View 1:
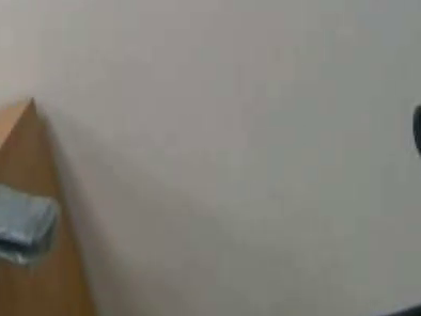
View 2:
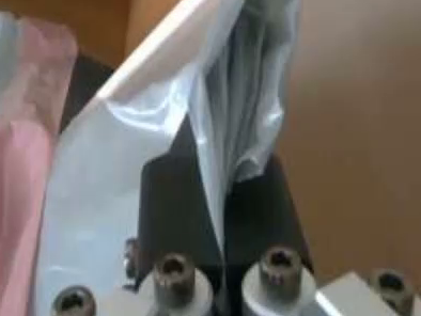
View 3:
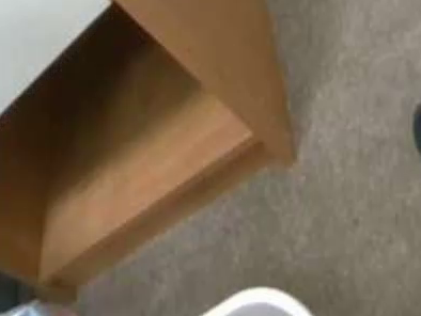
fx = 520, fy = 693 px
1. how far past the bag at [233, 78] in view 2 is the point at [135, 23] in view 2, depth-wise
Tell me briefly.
About 21.6 in further away.
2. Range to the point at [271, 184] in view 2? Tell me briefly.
Somewhere near 4.9 in.
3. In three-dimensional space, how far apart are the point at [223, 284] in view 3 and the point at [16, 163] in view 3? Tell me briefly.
Somewhere around 13.8 in.
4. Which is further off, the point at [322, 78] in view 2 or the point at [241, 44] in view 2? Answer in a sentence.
It's the point at [322, 78] in view 2.
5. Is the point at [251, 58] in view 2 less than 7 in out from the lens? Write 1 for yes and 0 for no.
1
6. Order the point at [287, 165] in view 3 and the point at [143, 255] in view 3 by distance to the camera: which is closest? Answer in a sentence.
The point at [287, 165] in view 3 is closest.
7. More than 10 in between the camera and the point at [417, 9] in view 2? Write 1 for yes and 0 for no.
0
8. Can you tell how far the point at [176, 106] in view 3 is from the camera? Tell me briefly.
27.6 in from the camera.
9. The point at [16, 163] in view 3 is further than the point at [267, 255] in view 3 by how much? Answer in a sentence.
Depth difference is 5.3 in.
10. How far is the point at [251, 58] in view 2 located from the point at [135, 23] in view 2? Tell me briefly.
About 22.4 in apart.
